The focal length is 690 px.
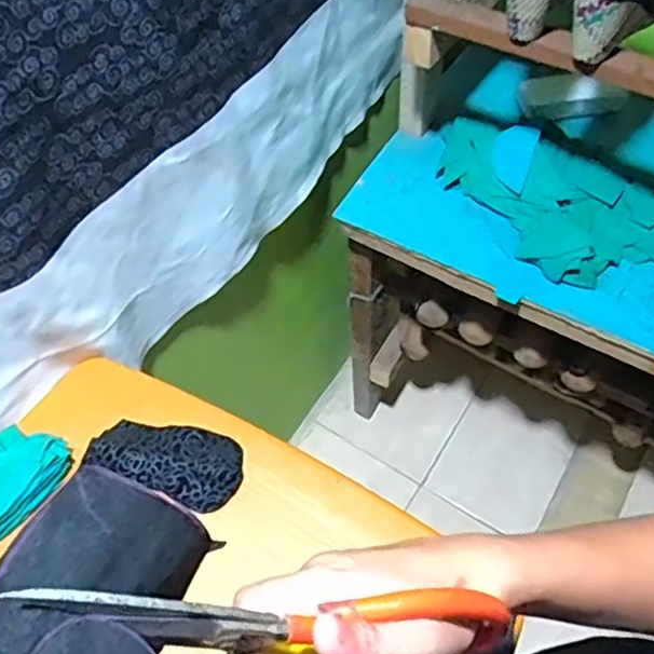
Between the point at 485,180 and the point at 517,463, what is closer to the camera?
the point at 485,180

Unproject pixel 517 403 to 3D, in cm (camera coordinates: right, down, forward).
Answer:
(38.2, 15.1, 139.9)

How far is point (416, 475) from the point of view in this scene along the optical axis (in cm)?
133.2

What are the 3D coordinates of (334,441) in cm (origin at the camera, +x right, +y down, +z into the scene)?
(1.4, 22.2, 136.6)

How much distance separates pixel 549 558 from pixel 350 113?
2.301 feet

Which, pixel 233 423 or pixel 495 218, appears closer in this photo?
pixel 233 423

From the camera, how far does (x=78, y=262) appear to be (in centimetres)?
60.6

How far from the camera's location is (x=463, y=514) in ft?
4.241

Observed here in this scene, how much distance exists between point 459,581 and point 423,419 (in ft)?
3.574

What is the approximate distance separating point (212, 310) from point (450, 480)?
60.2cm

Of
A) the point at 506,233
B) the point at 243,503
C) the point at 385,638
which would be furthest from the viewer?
the point at 506,233

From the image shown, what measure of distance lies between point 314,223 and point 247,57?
1.277 feet

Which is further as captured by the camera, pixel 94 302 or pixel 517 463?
pixel 517 463

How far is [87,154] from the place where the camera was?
0.553 metres

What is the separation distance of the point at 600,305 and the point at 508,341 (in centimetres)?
23.1

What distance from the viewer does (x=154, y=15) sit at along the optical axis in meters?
0.527

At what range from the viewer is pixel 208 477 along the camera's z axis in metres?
0.608

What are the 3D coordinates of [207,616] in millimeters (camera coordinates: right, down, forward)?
(-44, 105, 261)

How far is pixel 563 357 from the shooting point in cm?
101.6

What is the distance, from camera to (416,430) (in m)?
1.378

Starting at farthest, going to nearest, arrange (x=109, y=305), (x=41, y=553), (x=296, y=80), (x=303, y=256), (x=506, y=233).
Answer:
(x=303, y=256) → (x=506, y=233) → (x=296, y=80) → (x=109, y=305) → (x=41, y=553)

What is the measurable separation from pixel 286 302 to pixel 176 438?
46.9 cm

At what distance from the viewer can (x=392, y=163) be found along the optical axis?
939 millimetres
